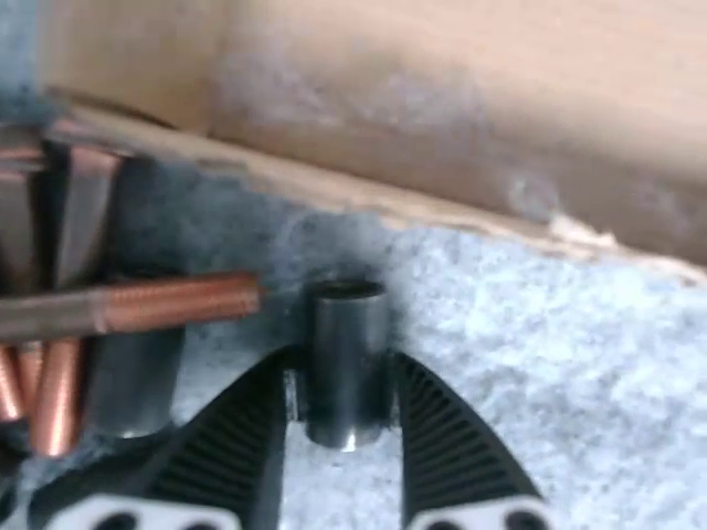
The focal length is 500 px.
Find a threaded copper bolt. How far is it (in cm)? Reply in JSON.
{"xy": [145, 304], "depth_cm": 9.9}
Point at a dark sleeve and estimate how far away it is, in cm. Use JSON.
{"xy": [345, 356], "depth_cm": 10.6}
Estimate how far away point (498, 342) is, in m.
0.123
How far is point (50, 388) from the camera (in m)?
0.108
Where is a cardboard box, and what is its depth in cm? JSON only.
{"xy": [442, 110], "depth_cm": 11.2}
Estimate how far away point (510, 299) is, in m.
0.121
